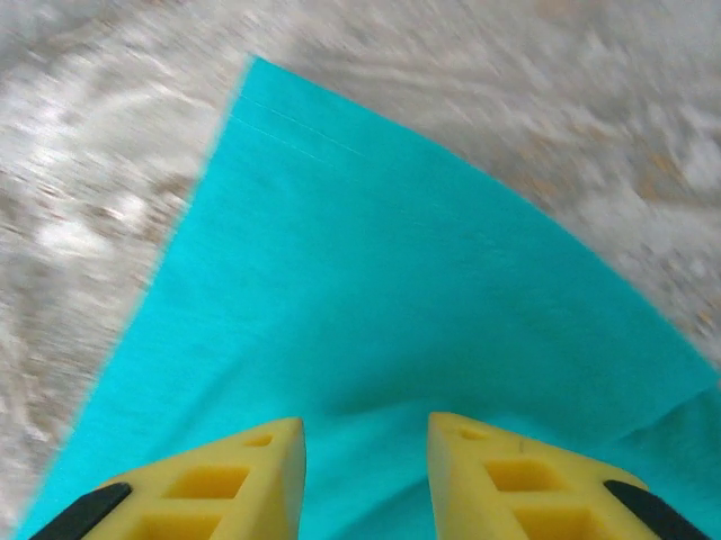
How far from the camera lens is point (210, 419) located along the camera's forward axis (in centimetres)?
13.5

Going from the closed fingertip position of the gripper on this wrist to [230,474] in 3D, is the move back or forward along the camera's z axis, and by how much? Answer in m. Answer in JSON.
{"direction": "back", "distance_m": 0.022}

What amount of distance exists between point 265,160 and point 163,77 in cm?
5.2

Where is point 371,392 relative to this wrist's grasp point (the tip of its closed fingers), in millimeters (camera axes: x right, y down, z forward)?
(1, -2, 26)

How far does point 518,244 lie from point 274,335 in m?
0.072

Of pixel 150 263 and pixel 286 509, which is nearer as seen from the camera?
pixel 286 509

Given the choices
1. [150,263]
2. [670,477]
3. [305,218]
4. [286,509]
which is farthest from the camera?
[150,263]

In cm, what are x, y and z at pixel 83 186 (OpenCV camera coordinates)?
(-10.3, -3.1, 16.1)

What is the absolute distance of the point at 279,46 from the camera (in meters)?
0.133

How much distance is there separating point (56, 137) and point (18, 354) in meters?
0.087

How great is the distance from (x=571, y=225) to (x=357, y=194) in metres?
0.055

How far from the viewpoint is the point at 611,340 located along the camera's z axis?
0.100 m

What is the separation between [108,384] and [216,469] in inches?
4.15

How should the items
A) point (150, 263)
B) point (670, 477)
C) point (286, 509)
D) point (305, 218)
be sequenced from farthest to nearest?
1. point (150, 263)
2. point (305, 218)
3. point (670, 477)
4. point (286, 509)

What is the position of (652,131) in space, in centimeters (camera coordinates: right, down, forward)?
(6.6, -3.2, 9.9)

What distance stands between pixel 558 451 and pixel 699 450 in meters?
0.049

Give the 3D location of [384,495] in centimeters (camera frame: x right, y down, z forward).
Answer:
(0.6, 6.2, 12.0)

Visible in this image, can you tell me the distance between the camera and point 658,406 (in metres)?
0.098

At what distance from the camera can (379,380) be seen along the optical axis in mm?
118

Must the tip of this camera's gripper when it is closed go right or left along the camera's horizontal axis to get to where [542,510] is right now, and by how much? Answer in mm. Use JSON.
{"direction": "right", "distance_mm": 23}

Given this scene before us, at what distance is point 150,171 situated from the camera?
150mm

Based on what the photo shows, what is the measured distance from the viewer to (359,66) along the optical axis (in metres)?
0.124

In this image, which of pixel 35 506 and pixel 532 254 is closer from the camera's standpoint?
pixel 532 254

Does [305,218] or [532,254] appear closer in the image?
[532,254]

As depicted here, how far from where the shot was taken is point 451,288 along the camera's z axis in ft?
0.367

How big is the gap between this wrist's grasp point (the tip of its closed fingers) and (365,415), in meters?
0.028

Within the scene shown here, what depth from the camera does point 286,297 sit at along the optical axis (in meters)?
0.129
